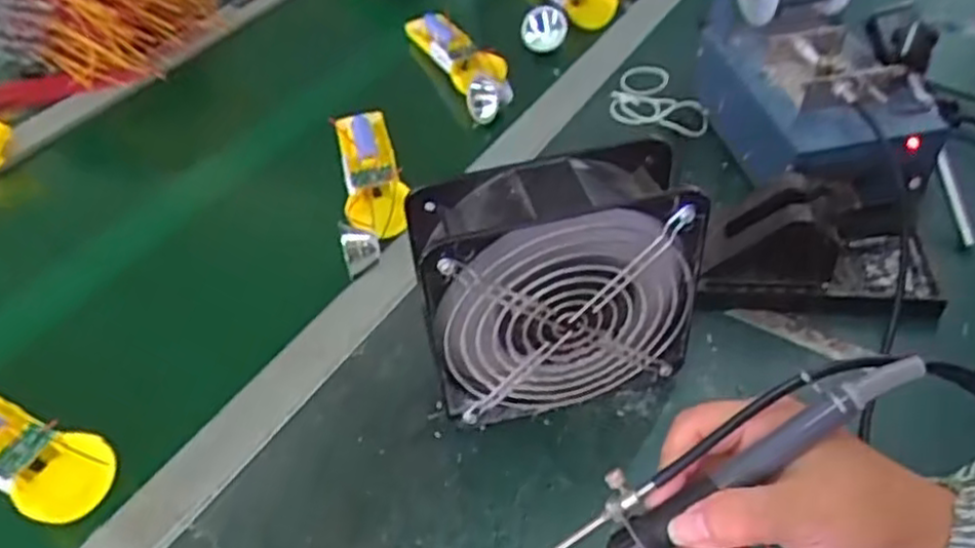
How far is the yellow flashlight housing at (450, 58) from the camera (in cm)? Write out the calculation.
Edges: (404, 24), (506, 79)
Physical span ≈ 12.0 cm
Span in the image = √((506 − 404)² + (79 − 24)²) = 116 px
Focal length ≈ 760 px
Distance = focal length × physical span / span in the image = 760 × 12.0 / 116 = 78.6 cm
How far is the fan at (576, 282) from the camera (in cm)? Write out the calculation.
Edges: (416, 276), (709, 216)
Physical span ≈ 16.9 cm
Span in the image = √((709 − 416)² + (276 − 216)²) = 299 px
Distance = focal length × physical span / span in the image = 760 × 16.9 / 299 = 43.0 cm
